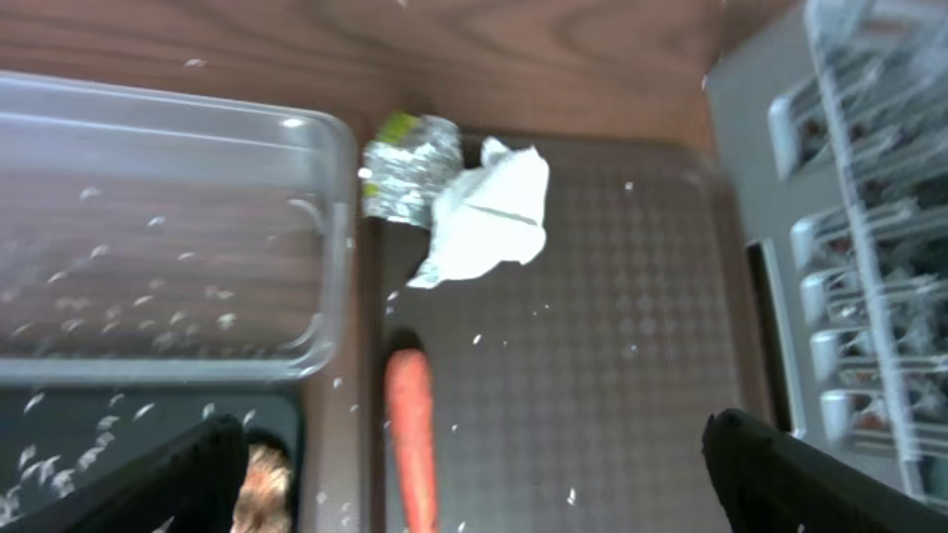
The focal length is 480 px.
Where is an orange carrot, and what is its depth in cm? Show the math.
Location: (409, 400)
Edges: (394, 442), (432, 440)
Size in pixels = √((432 − 394)² + (442 − 440)²) = 38 px
Real size ≈ 2.3 cm
Distance from the camera = focal length × real size / size in pixels = 480 × 2.3 / 38 = 29.1 cm
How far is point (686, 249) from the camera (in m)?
0.386
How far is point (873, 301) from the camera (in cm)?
29.5
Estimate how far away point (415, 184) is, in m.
0.301
